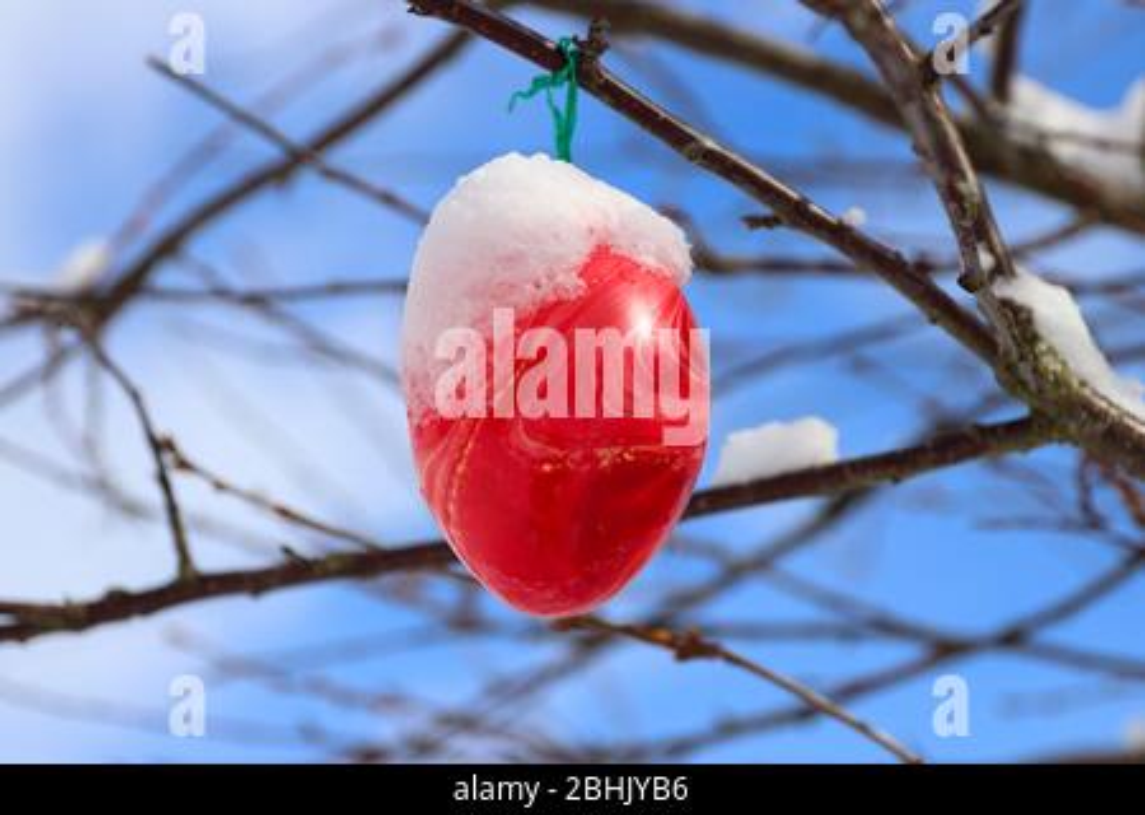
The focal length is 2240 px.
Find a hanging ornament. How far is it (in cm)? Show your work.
Pixel: (550, 380)
Opposite edges: (535, 85), (566, 615)
Span in the image = sqrt((566 - 535)**2 + (615 - 85)**2) = 531 px
Actual span ~ 7.3 cm
Distance from the camera = focal length * actual span / span in the image = 2240 * 7.3 / 531 = 30.8 cm
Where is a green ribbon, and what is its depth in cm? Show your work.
Pixel: (571, 98)
Opposite edges: (561, 39), (561, 159)
Span in the image = 159 - 39 = 120 px
Actual span ~ 1.7 cm
Distance from the camera = focal length * actual span / span in the image = 2240 * 1.7 / 120 = 31.7 cm
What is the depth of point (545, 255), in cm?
31.1
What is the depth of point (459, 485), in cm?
31.2
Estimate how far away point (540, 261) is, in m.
0.311
